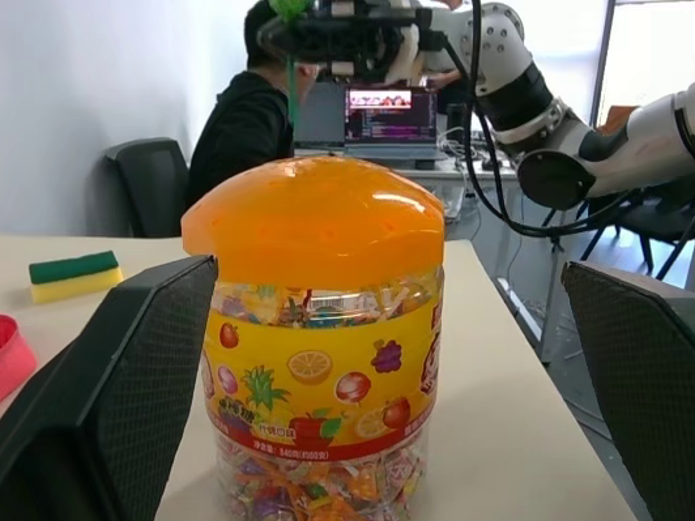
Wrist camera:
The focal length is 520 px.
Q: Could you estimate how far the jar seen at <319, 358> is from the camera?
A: approx. 23.7 centimetres
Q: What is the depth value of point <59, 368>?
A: approx. 6.3 centimetres
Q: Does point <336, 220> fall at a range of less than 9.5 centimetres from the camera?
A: no
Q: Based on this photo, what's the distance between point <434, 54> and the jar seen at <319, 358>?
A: approx. 25.2 centimetres
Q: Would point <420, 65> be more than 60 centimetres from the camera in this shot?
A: no
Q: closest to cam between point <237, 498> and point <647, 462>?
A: point <647, 462>
